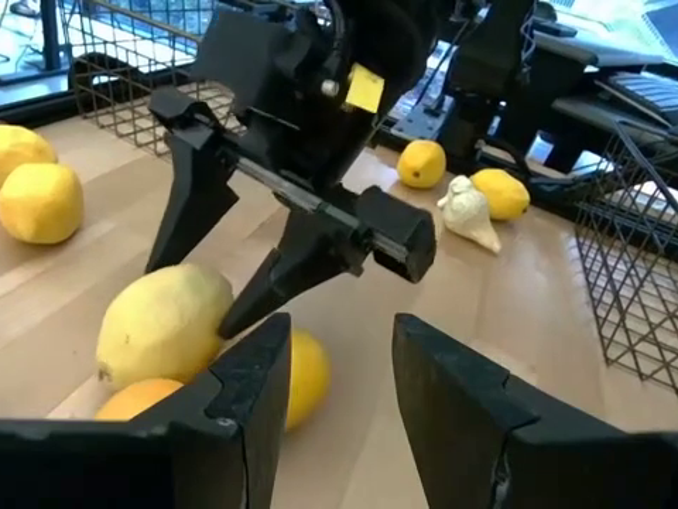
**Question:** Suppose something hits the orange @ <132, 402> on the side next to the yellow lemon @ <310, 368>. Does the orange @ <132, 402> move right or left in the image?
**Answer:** left

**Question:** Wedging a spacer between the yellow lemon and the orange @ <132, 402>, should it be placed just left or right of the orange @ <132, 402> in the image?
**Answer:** right

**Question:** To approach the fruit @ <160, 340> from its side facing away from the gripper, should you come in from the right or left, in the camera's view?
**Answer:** left

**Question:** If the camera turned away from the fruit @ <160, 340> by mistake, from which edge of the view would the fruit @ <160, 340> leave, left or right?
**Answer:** left

